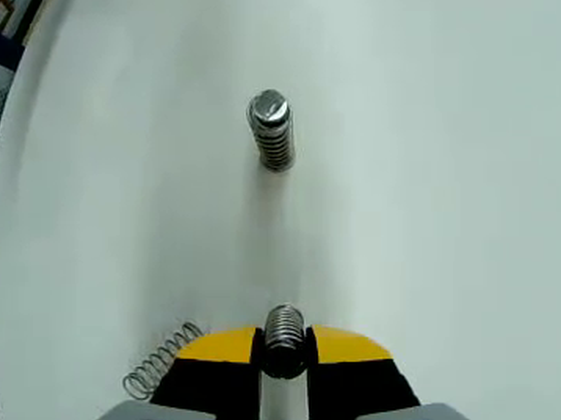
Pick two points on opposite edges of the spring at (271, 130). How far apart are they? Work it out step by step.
True span ≈ 1.4 cm
Endpoints: (254, 136), (292, 124)
Span in the image = sqrt((292 - 254)^2 + (136 - 124)^2) = 40 px
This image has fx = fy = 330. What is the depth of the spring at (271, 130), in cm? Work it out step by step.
Distance from the camera = focal length * true span / span in the image = 330 * 1.4 / 40 = 11.5 cm
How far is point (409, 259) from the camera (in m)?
0.150
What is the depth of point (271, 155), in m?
0.139
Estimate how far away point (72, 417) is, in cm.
12.8
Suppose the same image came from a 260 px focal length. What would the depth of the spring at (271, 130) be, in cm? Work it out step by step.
Distance from the camera = focal length * true span / span in the image = 260 * 1.4 / 40 = 9.1 cm
